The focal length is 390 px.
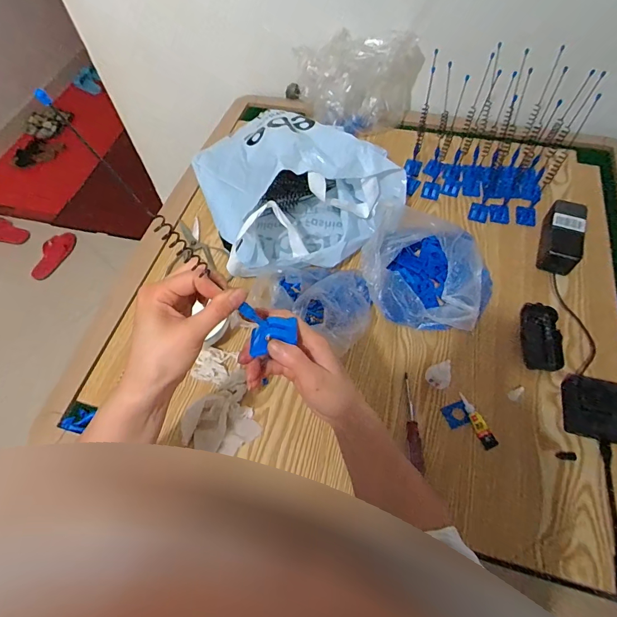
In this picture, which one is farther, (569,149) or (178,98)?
(178,98)

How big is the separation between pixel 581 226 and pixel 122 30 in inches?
48.39

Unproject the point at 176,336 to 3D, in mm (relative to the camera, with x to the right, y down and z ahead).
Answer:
(-102, 21, 298)

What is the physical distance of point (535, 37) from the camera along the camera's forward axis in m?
0.778

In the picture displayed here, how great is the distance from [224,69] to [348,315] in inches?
37.65

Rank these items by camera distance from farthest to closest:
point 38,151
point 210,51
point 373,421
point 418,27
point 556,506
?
point 38,151, point 210,51, point 418,27, point 556,506, point 373,421

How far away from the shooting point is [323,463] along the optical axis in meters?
0.544

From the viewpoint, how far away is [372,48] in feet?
2.503

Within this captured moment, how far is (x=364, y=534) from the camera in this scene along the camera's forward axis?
0.448 m

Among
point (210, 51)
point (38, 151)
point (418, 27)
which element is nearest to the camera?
point (418, 27)

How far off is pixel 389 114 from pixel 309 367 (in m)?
0.760

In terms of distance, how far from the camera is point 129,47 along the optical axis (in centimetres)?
109.4

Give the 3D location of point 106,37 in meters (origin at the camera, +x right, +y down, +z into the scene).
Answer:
(-0.562, -0.753, 1.075)

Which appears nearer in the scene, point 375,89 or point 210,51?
point 375,89

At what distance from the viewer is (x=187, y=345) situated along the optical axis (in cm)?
30.2

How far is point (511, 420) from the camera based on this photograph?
21.84 inches

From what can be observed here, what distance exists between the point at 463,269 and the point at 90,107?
2405mm

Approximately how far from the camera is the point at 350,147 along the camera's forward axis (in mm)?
658

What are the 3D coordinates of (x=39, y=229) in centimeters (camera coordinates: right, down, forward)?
(-133.9, -39.6, 192.8)

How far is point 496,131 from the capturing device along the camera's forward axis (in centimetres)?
69.8

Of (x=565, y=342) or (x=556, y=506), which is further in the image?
(x=565, y=342)

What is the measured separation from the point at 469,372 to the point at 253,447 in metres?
0.346

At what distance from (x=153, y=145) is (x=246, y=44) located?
1.405ft
